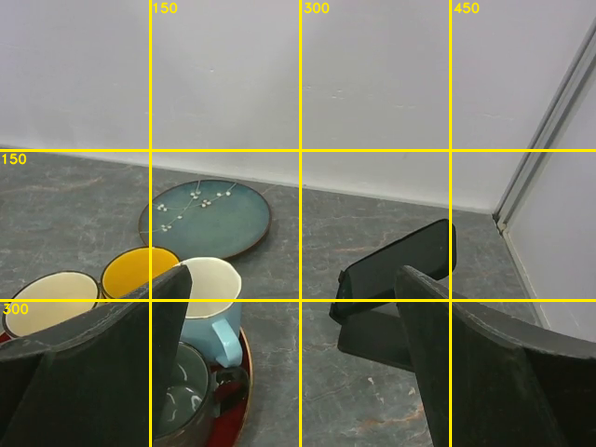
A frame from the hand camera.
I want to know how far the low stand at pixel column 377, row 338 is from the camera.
Approx. 46.2 centimeters.

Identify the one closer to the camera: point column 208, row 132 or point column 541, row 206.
Point column 541, row 206.

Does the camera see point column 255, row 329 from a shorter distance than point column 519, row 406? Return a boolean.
False

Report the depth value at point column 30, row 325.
Approx. 37.1 centimeters.

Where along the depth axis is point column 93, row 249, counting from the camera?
Approx. 56.0 centimeters.

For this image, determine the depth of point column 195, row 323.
Approx. 34.4 centimeters.

